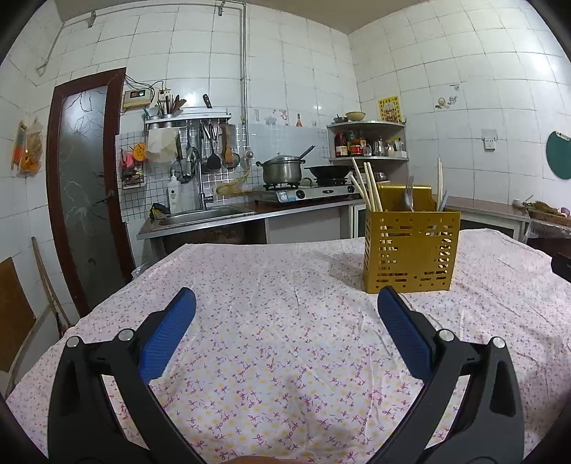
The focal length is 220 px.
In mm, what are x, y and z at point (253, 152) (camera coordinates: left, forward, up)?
(241, 1582, 570)

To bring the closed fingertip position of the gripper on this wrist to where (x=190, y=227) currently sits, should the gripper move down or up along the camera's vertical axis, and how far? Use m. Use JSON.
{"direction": "up", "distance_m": 0.038}

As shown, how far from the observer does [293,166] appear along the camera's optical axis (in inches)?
51.67

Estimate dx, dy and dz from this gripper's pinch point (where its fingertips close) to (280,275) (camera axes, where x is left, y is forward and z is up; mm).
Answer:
(8, 266, -52)

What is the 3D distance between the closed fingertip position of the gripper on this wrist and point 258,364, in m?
0.126

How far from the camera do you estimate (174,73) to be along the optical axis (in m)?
1.155

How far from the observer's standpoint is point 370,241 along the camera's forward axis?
0.307 m

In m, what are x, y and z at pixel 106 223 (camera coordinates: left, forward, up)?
(1.220, 1.141, 0.027)

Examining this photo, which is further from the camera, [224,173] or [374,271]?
[224,173]

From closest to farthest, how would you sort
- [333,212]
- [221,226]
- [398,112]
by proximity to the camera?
[221,226] → [333,212] → [398,112]

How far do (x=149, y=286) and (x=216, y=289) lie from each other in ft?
0.464

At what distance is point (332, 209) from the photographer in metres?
1.377

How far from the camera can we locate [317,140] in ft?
6.147

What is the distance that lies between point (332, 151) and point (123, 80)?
1902 millimetres

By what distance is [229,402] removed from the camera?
0.472ft

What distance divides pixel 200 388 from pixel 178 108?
153.6 cm

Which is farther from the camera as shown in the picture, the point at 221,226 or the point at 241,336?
the point at 221,226

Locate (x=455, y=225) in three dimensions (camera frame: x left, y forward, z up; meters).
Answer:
(-0.261, 0.264, 0.003)

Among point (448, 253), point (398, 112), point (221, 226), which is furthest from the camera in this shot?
point (398, 112)

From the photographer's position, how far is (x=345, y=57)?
189.2 cm

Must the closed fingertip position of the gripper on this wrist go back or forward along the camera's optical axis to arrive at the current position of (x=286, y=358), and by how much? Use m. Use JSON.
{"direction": "forward", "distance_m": 0.073}

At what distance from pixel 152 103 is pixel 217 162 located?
2.184 feet

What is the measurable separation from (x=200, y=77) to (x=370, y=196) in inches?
62.95

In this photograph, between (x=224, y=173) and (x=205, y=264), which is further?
(x=224, y=173)

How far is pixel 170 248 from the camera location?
0.934 metres

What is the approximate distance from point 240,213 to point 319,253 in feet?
2.211

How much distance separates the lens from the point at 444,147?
1.417 meters
